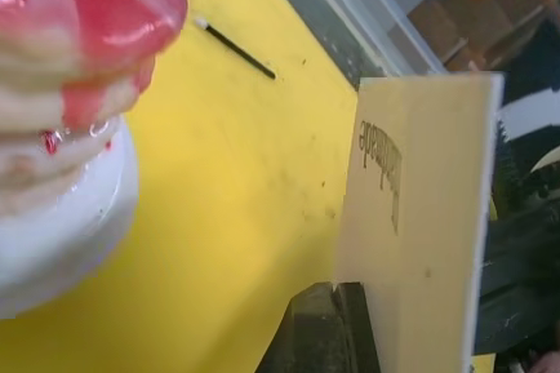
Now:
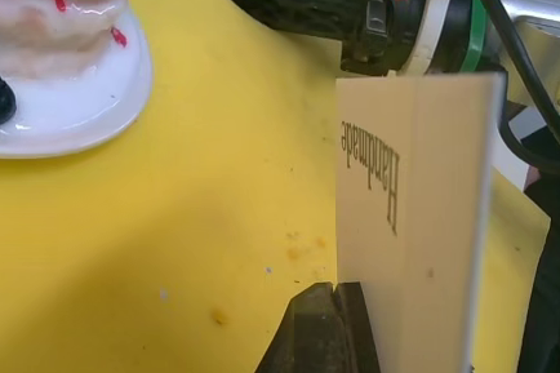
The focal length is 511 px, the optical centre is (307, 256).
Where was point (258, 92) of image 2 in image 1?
[242, 169]
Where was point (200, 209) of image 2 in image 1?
[187, 330]
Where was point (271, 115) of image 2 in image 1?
[255, 196]
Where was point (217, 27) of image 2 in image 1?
[199, 93]
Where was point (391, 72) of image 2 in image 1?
hidden
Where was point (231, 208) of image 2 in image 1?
[218, 322]
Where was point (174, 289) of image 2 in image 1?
out of view
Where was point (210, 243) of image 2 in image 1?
[198, 371]
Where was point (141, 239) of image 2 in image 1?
out of view
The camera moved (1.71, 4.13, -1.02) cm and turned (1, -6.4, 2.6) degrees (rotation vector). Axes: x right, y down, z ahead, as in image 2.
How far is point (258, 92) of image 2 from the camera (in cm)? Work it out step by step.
Match in image 1: (242, 169)
Lens distortion: small
Without the rotation = (242, 169) rotated by (-1, 6.4, -2.6) degrees = (296, 181)
Parallax in y = 181 − 92 = 89 px
Pixels from centre = 181 − 256 = -75 px
Depth = (focal length × move down − pixels from centre × move ahead) / parallax = (511 × 4.13 − (-75) × (-1.02)) / 89 = (2110.43 − 76.5) / 89 = 2033.93 / 89 = 22.9 cm
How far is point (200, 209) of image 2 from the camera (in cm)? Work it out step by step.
Match in image 1: (187, 330)
Lens distortion: small
Without the rotation = (187, 330) rotated by (-1, 6.4, -2.6) degrees = (249, 342)
Parallax in y = 342 − 209 = 133 px
Pixels from centre = 342 − 256 = 86 px
Depth = (focal length × move down − pixels from centre × move ahead) / parallax = (511 × 4.13 − 86 × (-1.02)) / 133 = (2110.43 − (-87.72)) / 133 = 2198.15 / 133 = 16.5 cm
